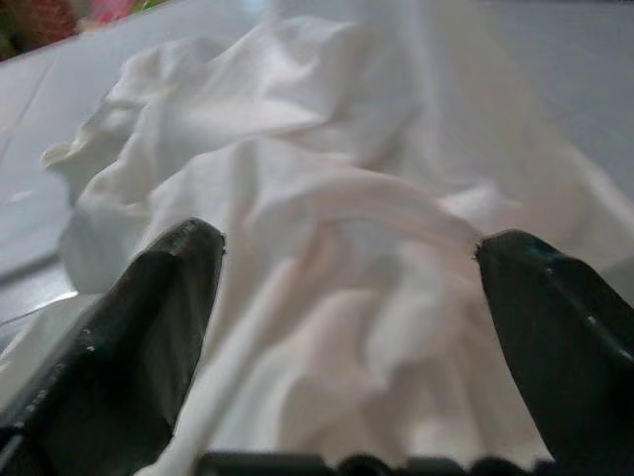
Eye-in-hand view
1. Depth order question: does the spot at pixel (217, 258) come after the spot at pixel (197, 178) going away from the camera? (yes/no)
no
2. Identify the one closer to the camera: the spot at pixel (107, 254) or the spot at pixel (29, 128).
the spot at pixel (107, 254)
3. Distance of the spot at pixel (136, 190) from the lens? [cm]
roughly 19.7 centimeters
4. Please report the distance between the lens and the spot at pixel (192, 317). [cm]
roughly 8.0 centimeters
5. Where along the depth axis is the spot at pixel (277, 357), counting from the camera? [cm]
roughly 10.6 centimeters
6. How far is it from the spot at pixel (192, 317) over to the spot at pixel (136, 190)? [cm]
roughly 13.7 centimeters
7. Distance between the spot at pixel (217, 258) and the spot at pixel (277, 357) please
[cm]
roughly 3.2 centimeters
